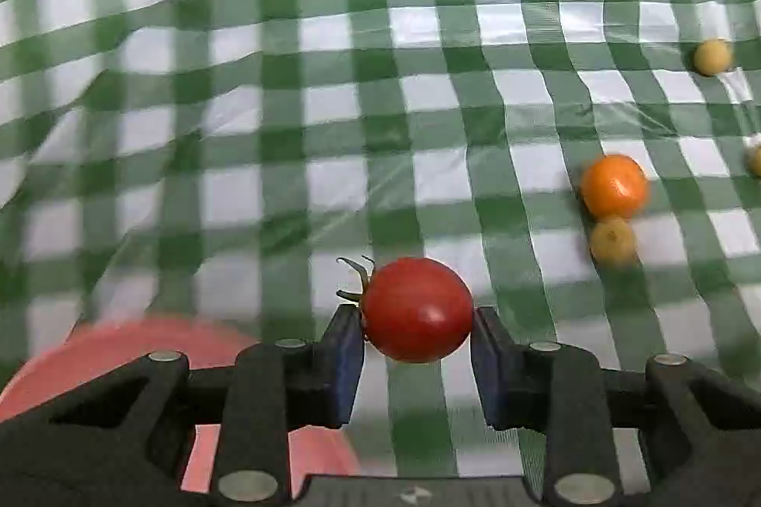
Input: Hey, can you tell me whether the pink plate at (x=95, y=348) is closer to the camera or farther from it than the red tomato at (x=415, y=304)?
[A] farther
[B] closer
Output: A
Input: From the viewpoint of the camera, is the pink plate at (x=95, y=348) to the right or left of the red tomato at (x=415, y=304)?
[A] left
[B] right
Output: A
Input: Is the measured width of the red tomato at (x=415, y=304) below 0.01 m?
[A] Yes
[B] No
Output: B
